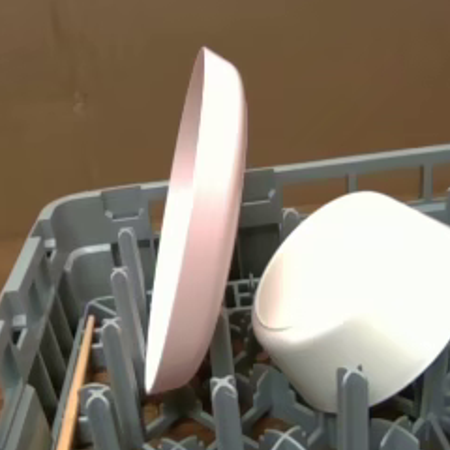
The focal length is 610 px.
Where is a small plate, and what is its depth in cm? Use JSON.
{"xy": [197, 235], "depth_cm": 24.2}
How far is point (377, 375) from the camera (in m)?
0.269
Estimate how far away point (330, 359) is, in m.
0.276
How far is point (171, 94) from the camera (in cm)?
58.1
